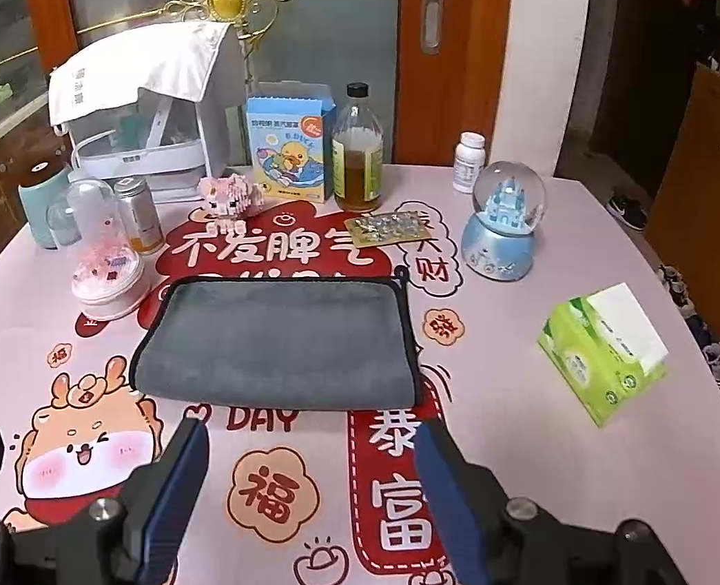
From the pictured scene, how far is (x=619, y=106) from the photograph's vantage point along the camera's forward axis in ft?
8.359

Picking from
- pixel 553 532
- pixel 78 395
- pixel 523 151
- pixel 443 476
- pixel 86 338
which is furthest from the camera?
pixel 523 151

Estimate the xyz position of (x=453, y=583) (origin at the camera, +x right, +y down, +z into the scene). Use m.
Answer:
(0.084, 0.236, 0.281)

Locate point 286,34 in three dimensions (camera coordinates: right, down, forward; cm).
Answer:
(-11.7, -46.4, 64.3)

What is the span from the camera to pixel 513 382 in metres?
0.434

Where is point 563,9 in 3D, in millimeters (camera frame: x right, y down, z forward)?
(388, -516, 576)

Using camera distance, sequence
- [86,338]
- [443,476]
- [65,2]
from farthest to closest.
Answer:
[65,2]
[86,338]
[443,476]

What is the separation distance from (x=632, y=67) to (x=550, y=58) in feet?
8.481

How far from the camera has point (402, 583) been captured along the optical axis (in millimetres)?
282

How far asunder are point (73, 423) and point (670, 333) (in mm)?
789

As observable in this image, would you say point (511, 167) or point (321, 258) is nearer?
point (511, 167)

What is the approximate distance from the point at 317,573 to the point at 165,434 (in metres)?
0.199

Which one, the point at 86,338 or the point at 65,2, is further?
the point at 65,2

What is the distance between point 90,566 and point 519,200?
53.5 cm

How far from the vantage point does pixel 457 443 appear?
381mm

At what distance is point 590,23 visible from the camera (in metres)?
2.308

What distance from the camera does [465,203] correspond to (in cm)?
69.4

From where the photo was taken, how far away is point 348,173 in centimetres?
60.3

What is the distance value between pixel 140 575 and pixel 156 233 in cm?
58.3

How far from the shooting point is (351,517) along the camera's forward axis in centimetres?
32.4

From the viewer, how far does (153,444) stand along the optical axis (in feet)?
1.169

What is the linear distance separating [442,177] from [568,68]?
0.350 m

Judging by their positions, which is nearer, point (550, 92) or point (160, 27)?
point (160, 27)
